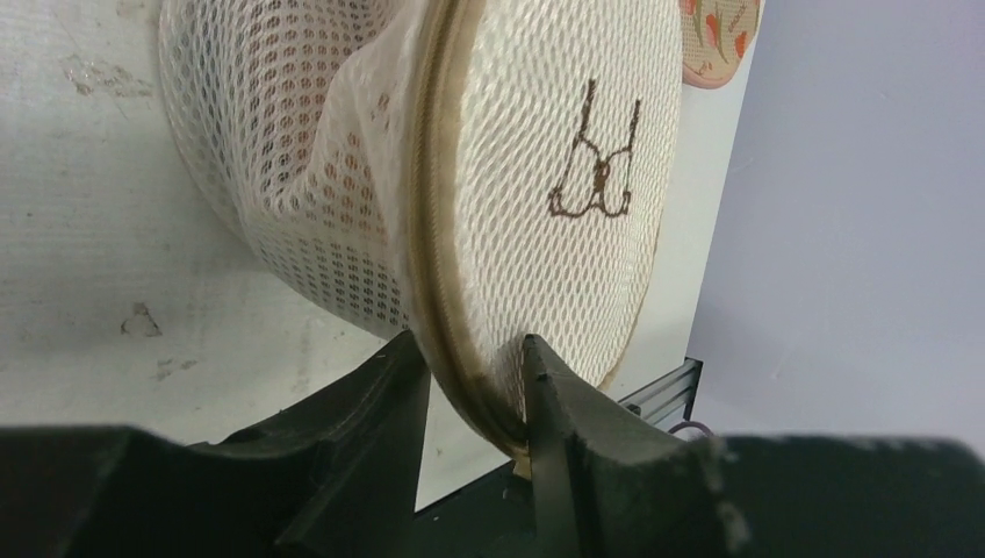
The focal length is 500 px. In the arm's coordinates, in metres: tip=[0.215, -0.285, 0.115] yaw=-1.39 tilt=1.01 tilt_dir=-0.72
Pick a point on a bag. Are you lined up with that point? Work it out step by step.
Bag: at (558, 151)
Where the gripper would land if lowered vertically: (286, 274)
Offset right in the image ≈ 0.012 m
Offset up in the image ≈ 0.056 m
Image right, in the arm's axes = (cos(yaw), sin(yaw)) = (cos(-1.39), sin(-1.39)) = (0.180, -0.984)
Image up, in the arm's axes = (-sin(yaw), cos(yaw)) = (0.984, 0.180)
Move = offset right × image right + offset up × image up = 0.012 × (0.180, -0.984) + 0.056 × (0.984, 0.180) = (0.057, -0.002) m
New position = tip + move = (0.215, -0.285) + (0.057, -0.002) = (0.272, -0.287) m
Distance to move = √(0.057² + (-0.002)²) = 0.057 m
Lined up (within 0.02 m)? 0.057 ≥ 0.02, so no
